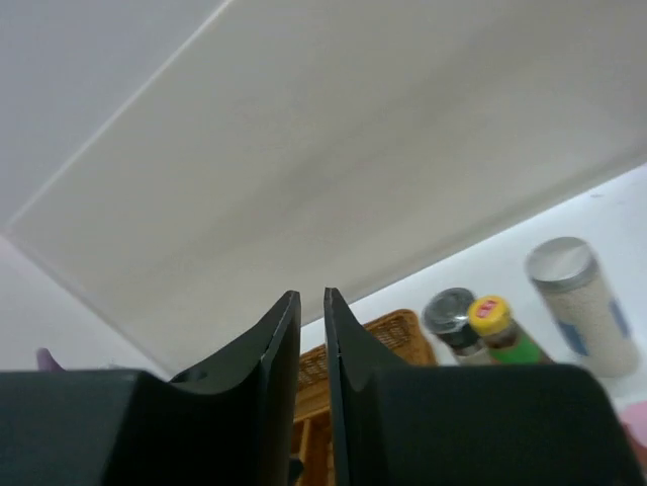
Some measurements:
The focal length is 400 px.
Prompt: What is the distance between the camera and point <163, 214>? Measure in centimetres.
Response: I'd say 78 cm.

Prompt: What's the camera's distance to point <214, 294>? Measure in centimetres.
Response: Its depth is about 89 cm.

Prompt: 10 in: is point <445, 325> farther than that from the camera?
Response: Yes

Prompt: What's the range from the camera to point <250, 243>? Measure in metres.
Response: Roughly 0.80 m.

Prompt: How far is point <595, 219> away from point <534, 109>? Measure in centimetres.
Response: That's roughly 19 cm.

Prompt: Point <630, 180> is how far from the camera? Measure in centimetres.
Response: I'd estimate 59 cm.

